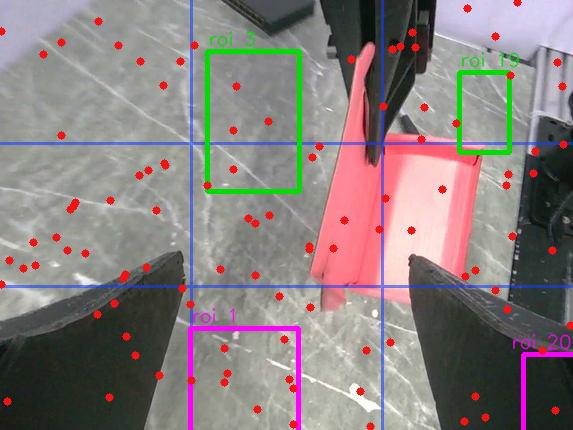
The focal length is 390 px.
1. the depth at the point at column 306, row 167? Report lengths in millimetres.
490 millimeters
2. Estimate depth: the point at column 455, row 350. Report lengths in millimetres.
99 millimeters
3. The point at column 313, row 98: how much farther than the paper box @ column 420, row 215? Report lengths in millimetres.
252 millimeters
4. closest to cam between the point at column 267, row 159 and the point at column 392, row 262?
the point at column 392, row 262
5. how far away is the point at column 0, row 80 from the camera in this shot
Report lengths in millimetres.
537 millimeters
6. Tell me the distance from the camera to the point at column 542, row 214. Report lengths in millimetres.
461 millimeters
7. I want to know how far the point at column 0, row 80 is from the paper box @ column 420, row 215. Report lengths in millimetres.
570 millimeters
